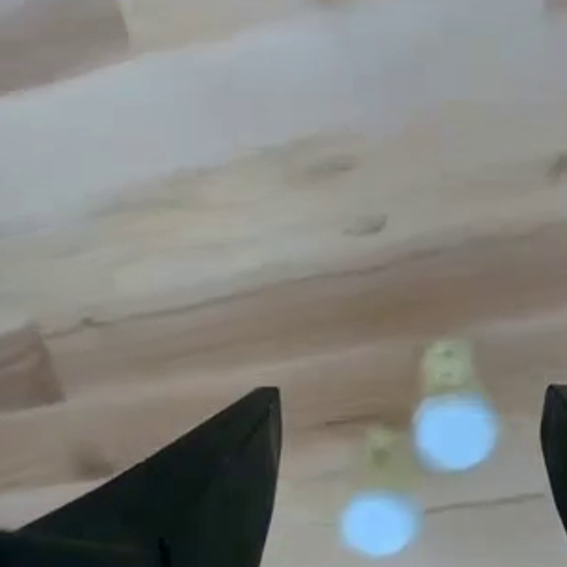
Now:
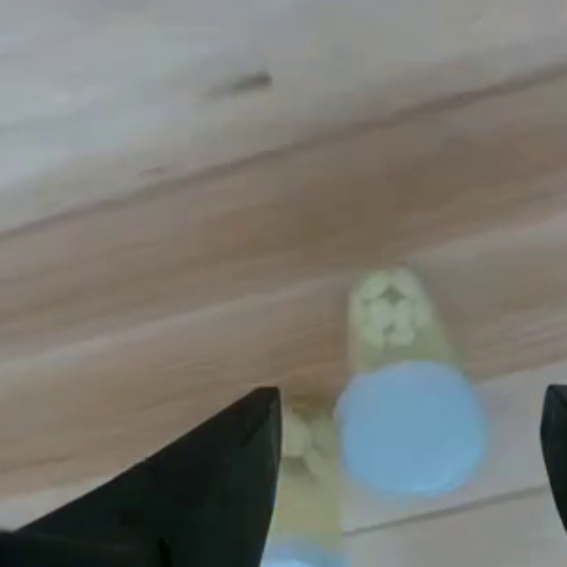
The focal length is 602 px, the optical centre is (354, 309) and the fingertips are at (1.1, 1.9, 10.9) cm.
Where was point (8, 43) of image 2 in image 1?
[242, 199]
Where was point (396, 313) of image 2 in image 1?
[453, 364]
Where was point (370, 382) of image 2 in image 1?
[432, 404]
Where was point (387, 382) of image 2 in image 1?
[442, 405]
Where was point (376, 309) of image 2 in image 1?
[440, 360]
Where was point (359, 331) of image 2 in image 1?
[428, 373]
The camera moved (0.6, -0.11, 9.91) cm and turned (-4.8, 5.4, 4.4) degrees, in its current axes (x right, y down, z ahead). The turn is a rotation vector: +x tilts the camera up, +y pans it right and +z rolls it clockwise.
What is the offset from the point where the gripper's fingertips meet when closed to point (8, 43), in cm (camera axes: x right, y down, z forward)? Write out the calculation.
In image 1: (242, 199)
Lens distortion: small
Without the rotation = (242, 199) rotated by (4.8, -5.4, -4.4) degrees = (169, 154)
Shift in x = 169 - 8 = 161 px
Pixels from centre = 169 - 354 = -185 px
Depth = (focal length * move right - pixels from centre * move ahead) / shift = (602 * 0.6 - (-185) * 9.91) / 161 = (361.2 - (-1833.35)) / 161 = 2194.55 / 161 = 13.6 cm
Right of the camera = (x - centre x) * depth / focal length = (8 - 354) * 13.6 / 602 = -7.8 cm
Down from the camera = (y - centre y) * depth / focal length = (43 - 309) * 13.6 / 602 = -6.0 cm
From the fingertips = (right, down, depth) - fingertips = (-7.8, -6.0, 13.6) - (1.1, 1.9, 10.9) = (-8.9, -7.9, 2.7) cm
Is that point where the fingertips would close? no
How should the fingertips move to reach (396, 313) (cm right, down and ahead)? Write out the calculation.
In image 1: (453, 364)
Lens distortion: small
Without the rotation = (453, 364) rotated by (4.8, -5.4, -4.4) degrees = (397, 308)
Shift in y = 308 - 313 = -5 px, too small to triangulate
Depth by eye ≈ 13.5 cm
Right of the camera = (x - centre x) * depth / focal length = (396 - 354) * 13.5 / 602 = 0.9 cm
Down from the camera = (y - centre y) * depth / focal length = (313 - 309) * 13.5 / 602 = 0.1 cm
From the fingertips = (right, down, depth) - fingertips = (0.9, 0.1, 13.5) - (1.1, 1.9, 10.9) = (-0.2, -1.8, 2.6) cm
Is that point where the fingertips would close? no
